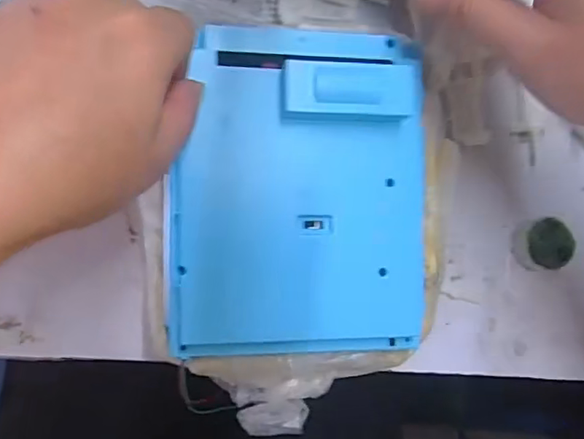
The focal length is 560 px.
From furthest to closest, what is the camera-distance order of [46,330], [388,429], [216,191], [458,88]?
[388,429] → [458,88] → [46,330] → [216,191]

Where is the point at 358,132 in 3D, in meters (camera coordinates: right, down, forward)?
(0.032, -0.042, 0.276)

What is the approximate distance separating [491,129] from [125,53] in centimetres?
24.0

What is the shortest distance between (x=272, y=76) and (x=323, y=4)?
83mm

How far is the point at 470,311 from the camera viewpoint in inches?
14.08

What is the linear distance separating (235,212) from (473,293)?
0.174 meters

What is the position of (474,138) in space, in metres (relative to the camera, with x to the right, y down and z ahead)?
(0.110, -0.049, 0.347)

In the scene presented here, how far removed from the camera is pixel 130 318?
12.28 inches

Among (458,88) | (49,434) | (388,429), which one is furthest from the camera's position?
(388,429)

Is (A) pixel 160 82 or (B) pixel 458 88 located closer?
(A) pixel 160 82

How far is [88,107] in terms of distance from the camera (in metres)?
0.177

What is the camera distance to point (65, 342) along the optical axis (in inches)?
12.11

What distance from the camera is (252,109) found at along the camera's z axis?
0.268 meters

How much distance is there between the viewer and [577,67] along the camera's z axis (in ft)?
0.701

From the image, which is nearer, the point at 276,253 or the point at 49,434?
the point at 276,253

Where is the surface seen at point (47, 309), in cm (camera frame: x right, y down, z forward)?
(-13.6, 5.0, 30.5)

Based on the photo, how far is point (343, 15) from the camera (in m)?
0.329

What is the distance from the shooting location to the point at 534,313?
367 mm

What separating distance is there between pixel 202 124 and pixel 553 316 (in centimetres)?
26.1

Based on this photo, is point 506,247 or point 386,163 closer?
point 386,163

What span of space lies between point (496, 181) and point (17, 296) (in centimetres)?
28.9

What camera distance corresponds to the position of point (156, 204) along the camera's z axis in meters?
0.280

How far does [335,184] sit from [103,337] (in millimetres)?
156
